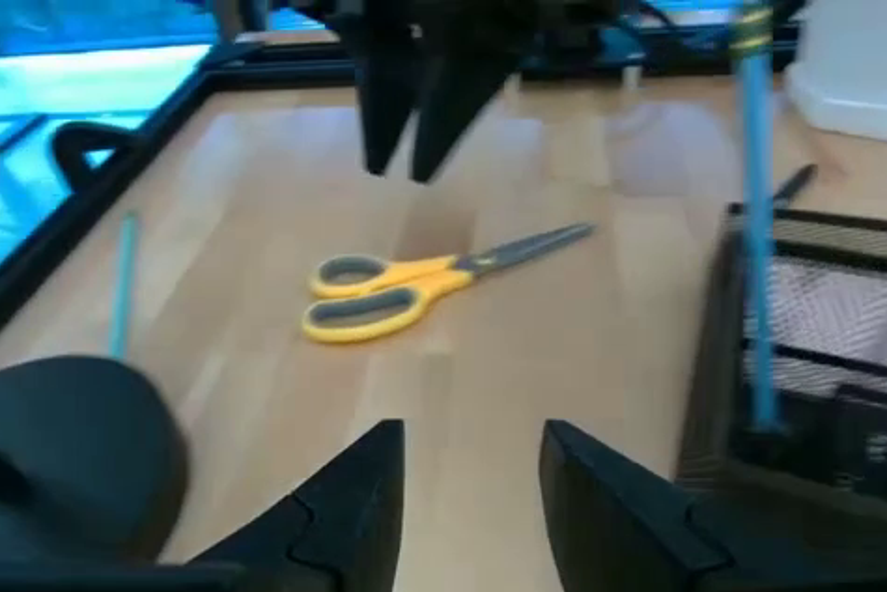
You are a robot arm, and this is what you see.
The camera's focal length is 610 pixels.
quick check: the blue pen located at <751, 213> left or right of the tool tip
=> right
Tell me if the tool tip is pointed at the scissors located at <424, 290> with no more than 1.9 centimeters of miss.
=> No
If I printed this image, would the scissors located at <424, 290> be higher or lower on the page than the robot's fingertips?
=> Higher
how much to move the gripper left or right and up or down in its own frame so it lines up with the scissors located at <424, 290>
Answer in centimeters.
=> left by 0.8 / down by 3.8
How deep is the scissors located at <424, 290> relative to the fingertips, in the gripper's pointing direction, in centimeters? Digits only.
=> 25.1
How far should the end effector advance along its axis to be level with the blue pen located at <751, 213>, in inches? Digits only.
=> 4.4
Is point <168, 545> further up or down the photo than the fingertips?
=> Down
